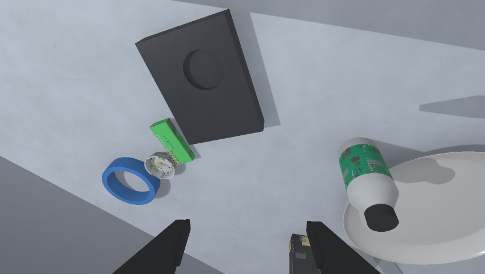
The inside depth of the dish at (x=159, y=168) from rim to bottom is 1.2 cm.
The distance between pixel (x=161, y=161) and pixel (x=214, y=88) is 18.2 cm.
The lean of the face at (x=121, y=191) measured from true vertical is 0 deg.
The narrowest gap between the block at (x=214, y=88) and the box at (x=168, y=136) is 2.0 cm.
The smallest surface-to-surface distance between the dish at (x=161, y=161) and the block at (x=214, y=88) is 6.0 cm.
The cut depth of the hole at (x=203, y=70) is 0.7 cm.
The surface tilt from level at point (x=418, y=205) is 0 deg.
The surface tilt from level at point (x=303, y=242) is 90 deg.
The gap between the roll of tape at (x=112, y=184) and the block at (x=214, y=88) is 11.4 cm.
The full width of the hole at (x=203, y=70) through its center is 4.9 cm.
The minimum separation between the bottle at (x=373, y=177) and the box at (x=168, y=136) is 21.6 cm.
